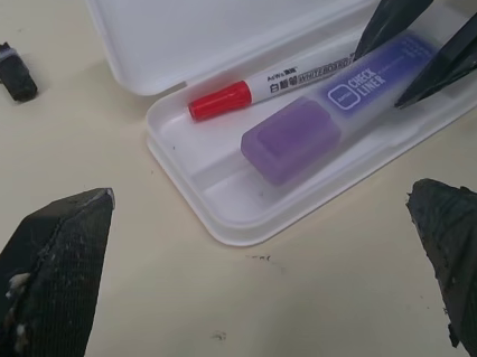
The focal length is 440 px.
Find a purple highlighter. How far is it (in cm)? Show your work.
Location: (312, 125)
Edges: (327, 82), (359, 131)
Size in the image = sqrt((359 - 327)**2 + (131 - 82)**2) = 59 px
Actual size ~ 2.7 cm
Depth = focal length * actual size / size in the image = 440 * 2.7 / 59 = 20.1 cm
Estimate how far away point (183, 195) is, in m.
0.207
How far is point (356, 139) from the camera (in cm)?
22.2
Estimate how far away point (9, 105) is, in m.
0.248
